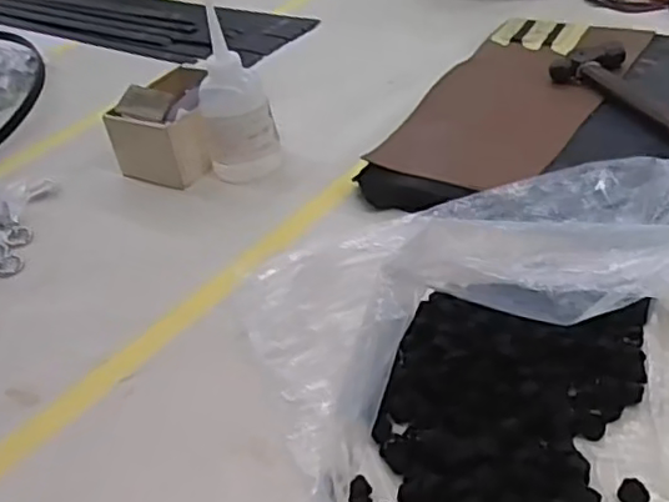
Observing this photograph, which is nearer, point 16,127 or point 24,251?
point 24,251

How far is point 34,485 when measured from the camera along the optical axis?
0.46 metres

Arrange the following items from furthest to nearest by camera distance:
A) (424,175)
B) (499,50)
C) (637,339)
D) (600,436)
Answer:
(499,50) → (424,175) → (637,339) → (600,436)

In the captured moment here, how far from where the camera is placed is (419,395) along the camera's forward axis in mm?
444

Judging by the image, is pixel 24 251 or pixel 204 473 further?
pixel 24 251

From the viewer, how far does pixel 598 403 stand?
435 millimetres

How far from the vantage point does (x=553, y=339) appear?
1.506ft

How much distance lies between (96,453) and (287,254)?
0.607 ft

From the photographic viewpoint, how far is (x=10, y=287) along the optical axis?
60.8 centimetres

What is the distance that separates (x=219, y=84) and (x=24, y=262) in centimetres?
22.0

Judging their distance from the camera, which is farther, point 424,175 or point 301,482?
point 424,175

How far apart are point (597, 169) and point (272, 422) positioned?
0.991ft

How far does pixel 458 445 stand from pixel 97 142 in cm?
49.8

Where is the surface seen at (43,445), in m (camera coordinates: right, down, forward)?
(-0.179, 0.119, 0.482)

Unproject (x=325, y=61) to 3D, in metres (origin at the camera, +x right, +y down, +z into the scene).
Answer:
(-0.010, -0.228, 0.877)

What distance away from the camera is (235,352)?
0.50 metres

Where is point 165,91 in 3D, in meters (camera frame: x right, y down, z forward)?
(-0.160, -0.153, 0.710)

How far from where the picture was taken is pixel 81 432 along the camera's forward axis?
48.5 centimetres

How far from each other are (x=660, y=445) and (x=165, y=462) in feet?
0.93

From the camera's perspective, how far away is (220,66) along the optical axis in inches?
25.30

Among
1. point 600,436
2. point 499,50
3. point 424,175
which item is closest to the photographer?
point 600,436

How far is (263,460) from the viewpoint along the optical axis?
442mm

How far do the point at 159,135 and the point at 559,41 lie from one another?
1.440ft
